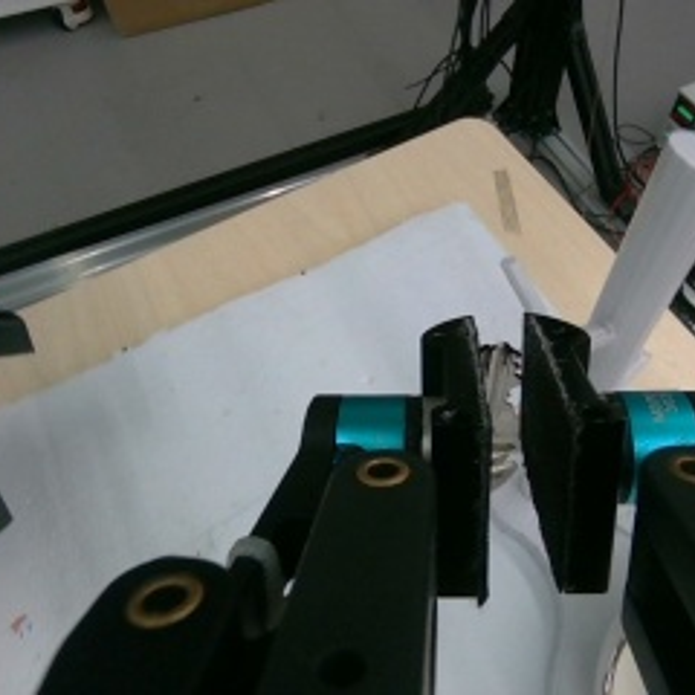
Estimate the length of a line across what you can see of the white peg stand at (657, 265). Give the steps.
Physical size: about 2.0 cm
Edges: (620, 247), (685, 279)
Apparent size = sqrt((685 - 620)^2 + (279 - 247)^2) = 72 px
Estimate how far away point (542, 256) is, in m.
0.48
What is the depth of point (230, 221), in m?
0.50
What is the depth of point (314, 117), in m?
1.51
